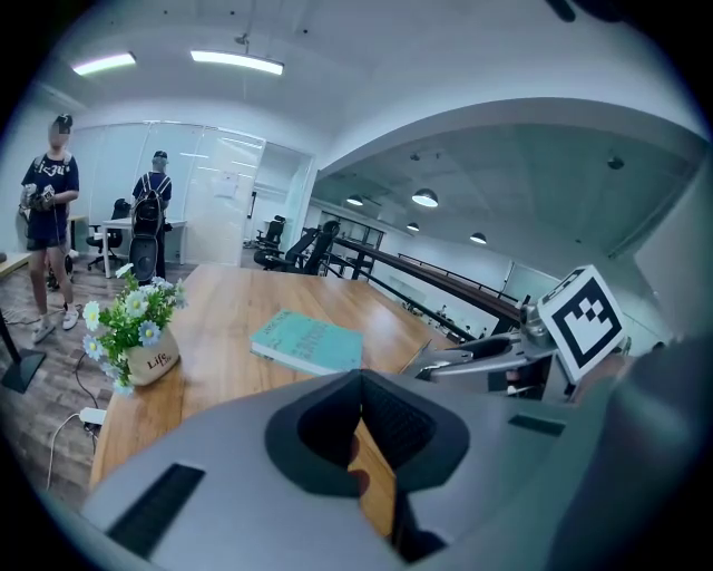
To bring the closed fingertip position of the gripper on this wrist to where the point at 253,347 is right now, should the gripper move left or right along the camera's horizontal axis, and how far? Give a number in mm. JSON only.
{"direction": "left", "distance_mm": 231}

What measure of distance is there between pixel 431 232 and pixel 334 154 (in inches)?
162.66

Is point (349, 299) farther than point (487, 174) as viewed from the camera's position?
No

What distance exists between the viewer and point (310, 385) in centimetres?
8.3

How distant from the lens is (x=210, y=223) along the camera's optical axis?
213.9cm

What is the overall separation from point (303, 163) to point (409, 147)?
85.12 inches

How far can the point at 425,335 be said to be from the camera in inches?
25.26

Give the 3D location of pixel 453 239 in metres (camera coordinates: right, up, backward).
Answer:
(3.078, 1.448, -4.803)

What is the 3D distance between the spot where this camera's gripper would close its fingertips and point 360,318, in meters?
0.524

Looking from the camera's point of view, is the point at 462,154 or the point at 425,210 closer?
the point at 462,154

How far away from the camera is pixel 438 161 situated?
2725mm

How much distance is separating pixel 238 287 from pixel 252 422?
2.164 ft

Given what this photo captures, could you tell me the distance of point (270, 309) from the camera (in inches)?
19.53

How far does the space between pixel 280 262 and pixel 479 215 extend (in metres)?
5.419

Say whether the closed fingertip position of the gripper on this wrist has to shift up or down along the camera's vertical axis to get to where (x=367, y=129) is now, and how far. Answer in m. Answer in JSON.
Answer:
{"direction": "up", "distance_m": 1.912}

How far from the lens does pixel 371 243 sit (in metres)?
5.859

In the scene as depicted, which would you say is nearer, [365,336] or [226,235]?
[365,336]

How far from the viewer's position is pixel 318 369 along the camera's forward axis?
0.313 m

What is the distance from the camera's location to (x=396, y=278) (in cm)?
670.4

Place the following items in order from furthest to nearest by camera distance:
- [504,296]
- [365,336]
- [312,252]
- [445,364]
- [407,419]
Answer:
[504,296] > [312,252] > [365,336] > [445,364] > [407,419]

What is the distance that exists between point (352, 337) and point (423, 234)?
5.897 meters

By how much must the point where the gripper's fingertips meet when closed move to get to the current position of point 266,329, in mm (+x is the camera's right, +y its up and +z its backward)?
(-219, -52, -250)

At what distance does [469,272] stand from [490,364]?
6.021 meters

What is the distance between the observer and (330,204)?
203.42 inches

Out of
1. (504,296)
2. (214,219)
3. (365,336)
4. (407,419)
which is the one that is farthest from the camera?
(504,296)

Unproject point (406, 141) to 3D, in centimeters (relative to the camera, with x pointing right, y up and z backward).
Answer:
(47.4, 138.8, -129.4)

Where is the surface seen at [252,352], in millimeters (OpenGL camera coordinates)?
(-227, -149, -316)
